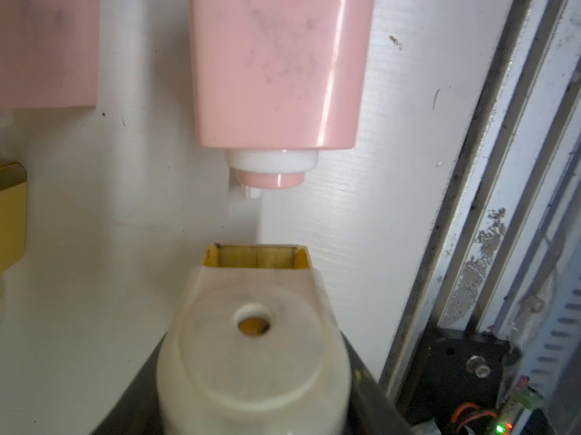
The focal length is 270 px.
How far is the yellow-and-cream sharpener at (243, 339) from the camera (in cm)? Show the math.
True span ≈ 4.5 cm
Opposite edges: (164, 339), (342, 339)
Span in the image = 342 - 164 = 178 px
Distance = focal length * true span / span in the image = 270 * 4.5 / 178 = 6.8 cm
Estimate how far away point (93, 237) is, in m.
0.169
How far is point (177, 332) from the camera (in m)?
0.070
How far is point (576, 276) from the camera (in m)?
0.186
